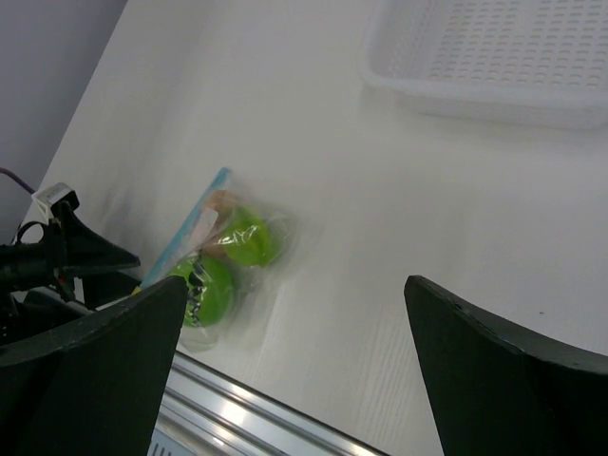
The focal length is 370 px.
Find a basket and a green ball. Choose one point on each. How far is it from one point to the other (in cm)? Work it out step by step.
Basket: pixel (507, 61), depth ≈ 41.2 cm
Green ball: pixel (207, 277), depth ≈ 42.1 cm
Offset across the image ≈ 41.5 cm
Depth offset = 42.1 − 41.2 = 0.9 cm
Straight-line distance = √(offset across the image² + depth offset²) = √(41.5² + 0.9²) = 41.5 cm
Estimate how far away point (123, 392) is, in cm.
9.6
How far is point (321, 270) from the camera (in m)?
0.434
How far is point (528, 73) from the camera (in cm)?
39.8
